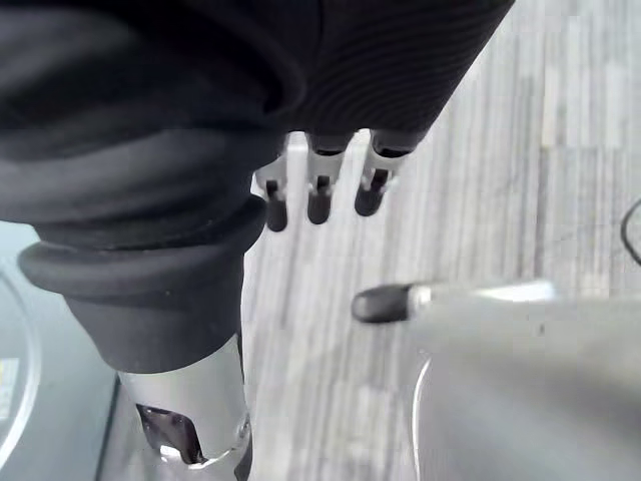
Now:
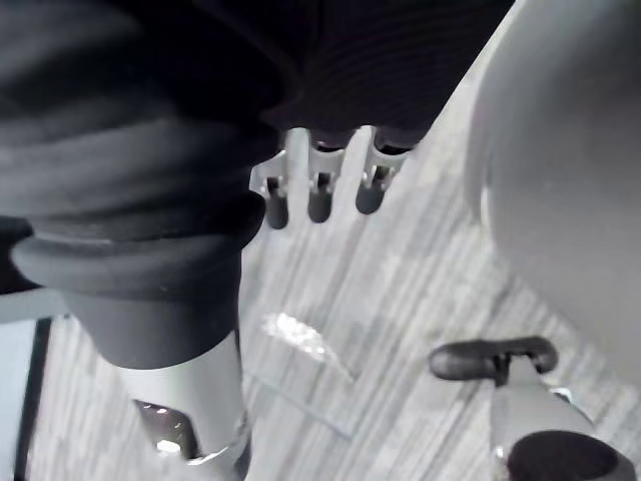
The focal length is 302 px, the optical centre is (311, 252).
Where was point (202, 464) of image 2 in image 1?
on the gripper
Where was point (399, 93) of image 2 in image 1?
on the gripper
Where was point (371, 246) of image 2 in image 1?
[272, 428]
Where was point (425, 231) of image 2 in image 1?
[319, 405]
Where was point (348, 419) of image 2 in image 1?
out of view
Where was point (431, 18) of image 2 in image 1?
on the gripper
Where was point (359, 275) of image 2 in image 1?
[266, 464]
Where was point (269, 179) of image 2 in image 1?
on the gripper
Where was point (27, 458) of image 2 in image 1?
out of view
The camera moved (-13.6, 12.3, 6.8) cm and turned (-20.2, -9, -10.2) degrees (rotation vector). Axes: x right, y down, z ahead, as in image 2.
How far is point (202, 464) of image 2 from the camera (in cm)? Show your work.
Same point in image 1: it moves with the camera, so can't triangulate
Depth by eye ≈ 9.1 cm
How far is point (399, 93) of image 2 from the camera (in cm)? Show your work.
Same point in image 1: it moves with the camera, so can't triangulate
Depth by eye ≈ 8.0 cm
